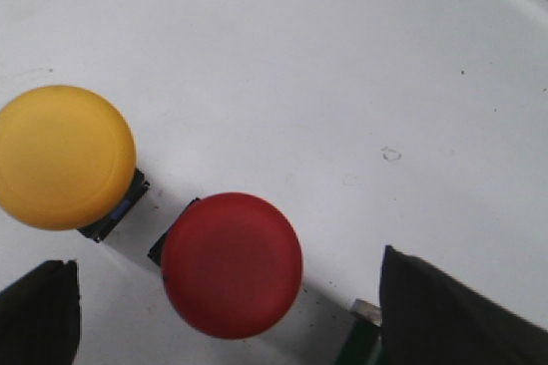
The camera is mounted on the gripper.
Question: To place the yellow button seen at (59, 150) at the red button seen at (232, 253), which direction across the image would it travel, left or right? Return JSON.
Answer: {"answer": "right"}

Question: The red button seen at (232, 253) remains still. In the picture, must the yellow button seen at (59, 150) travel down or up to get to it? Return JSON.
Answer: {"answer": "down"}

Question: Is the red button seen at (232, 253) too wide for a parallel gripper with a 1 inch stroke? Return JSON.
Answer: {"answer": true}

